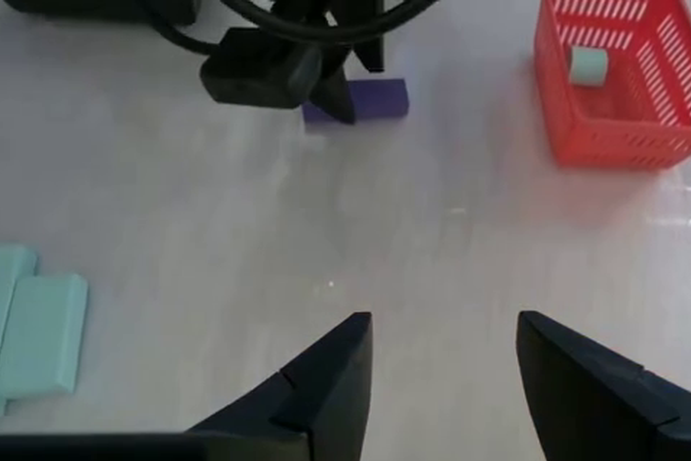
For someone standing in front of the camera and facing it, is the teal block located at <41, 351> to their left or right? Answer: Right.
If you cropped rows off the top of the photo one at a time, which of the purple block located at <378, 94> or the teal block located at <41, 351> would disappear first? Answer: The purple block.
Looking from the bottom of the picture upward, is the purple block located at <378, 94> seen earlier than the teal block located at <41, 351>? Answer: No.
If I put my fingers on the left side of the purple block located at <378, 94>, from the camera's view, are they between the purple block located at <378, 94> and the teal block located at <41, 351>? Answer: Yes.
